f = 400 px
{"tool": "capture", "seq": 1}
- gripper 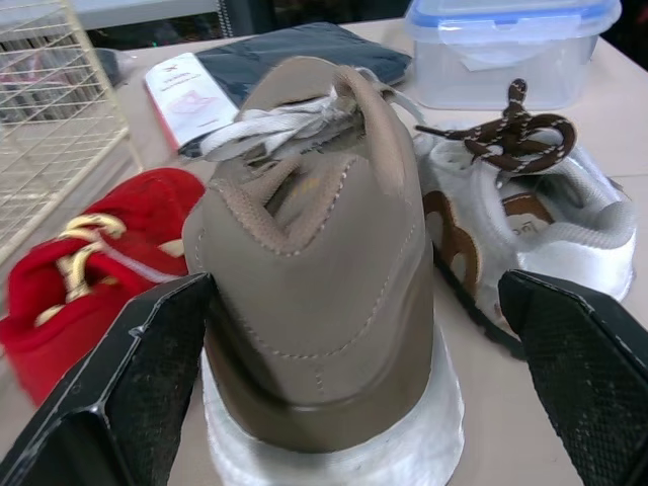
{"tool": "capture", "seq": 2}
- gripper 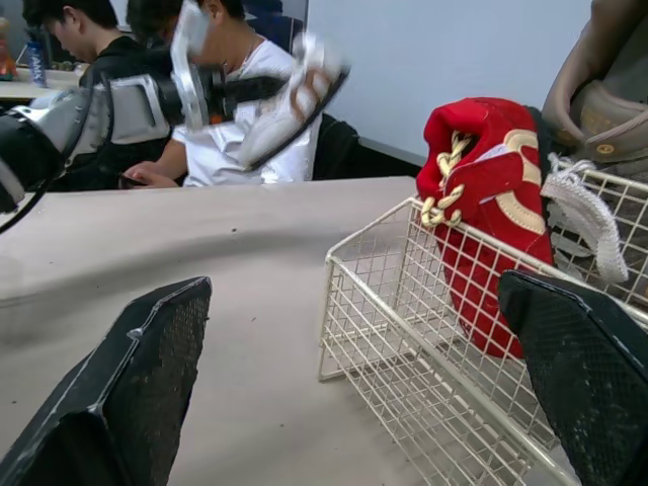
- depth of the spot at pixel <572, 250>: 0.23 m
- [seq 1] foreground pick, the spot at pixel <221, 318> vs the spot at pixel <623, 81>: the spot at pixel <221, 318>
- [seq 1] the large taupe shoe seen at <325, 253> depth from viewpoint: 0.08 m
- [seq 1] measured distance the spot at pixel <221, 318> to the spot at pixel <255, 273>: 0.02 m
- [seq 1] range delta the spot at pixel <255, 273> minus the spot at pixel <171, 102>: -0.29 m
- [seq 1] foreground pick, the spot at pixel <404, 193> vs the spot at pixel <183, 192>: the spot at pixel <404, 193>
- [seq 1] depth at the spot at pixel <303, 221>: 0.08 m
